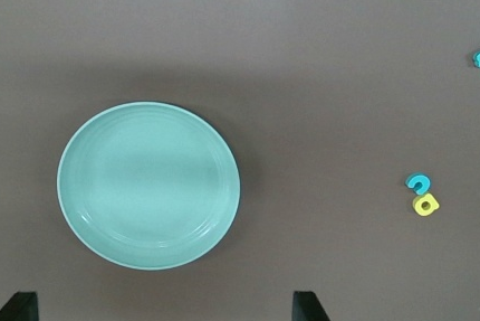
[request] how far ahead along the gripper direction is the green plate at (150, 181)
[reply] 12.7 in.
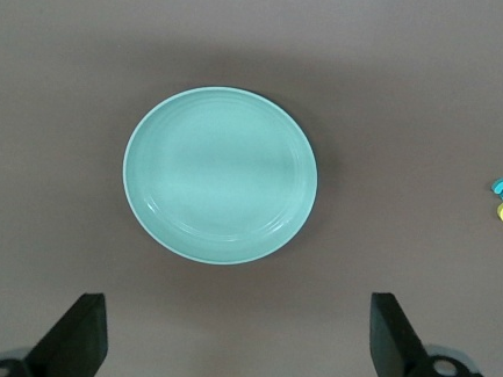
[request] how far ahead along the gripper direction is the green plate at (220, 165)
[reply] 12.3 in.
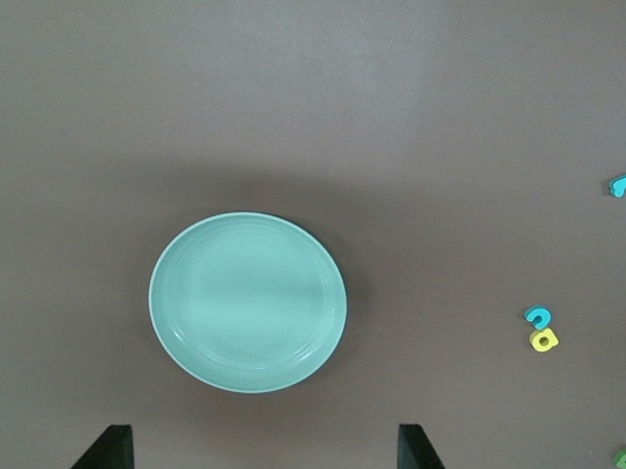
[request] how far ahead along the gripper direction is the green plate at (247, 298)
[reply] 12.0 in.
